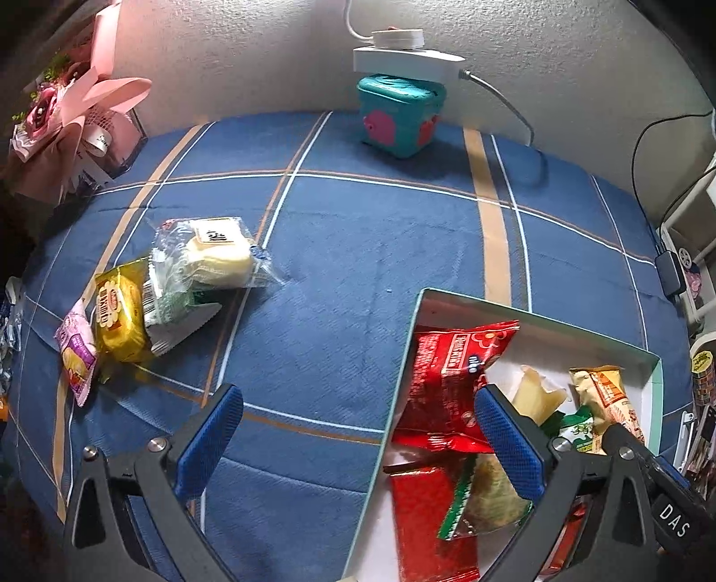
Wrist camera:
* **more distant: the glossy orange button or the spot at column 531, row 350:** glossy orange button not found
